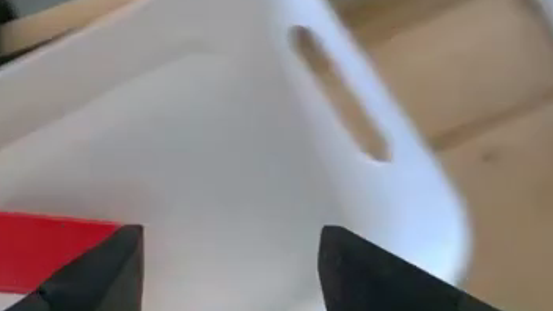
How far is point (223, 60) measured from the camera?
24.6 cm

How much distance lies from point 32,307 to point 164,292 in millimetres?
158

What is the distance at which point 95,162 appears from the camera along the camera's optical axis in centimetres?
22.3

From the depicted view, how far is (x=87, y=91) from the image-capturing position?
0.714ft

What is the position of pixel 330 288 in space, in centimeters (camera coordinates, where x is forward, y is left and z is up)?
(10.2, -1.0, -2.6)

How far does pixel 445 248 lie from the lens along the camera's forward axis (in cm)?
16.8

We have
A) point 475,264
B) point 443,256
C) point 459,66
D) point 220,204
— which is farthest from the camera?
point 459,66

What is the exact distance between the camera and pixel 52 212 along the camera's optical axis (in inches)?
8.37

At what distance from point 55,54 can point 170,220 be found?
0.288ft

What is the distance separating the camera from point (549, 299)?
25.7 centimetres

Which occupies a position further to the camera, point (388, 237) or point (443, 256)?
point (388, 237)

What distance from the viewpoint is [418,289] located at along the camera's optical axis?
81 millimetres

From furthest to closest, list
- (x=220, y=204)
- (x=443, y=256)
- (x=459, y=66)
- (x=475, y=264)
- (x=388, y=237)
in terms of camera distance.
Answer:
(x=459, y=66)
(x=475, y=264)
(x=220, y=204)
(x=388, y=237)
(x=443, y=256)

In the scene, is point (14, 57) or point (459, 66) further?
point (459, 66)

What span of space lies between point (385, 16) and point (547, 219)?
0.417 ft

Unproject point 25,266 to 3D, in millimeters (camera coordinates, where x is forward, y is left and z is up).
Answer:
(179, 94, -42)

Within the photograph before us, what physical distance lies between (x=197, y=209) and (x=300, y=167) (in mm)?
53

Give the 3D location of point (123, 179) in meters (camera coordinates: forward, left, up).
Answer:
(0.224, 0.070, -0.011)

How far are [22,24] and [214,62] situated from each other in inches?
3.75

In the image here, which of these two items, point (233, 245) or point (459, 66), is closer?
point (233, 245)

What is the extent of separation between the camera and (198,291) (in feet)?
0.72

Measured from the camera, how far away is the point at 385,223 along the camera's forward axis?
0.21 meters

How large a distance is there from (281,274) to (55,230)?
100 millimetres
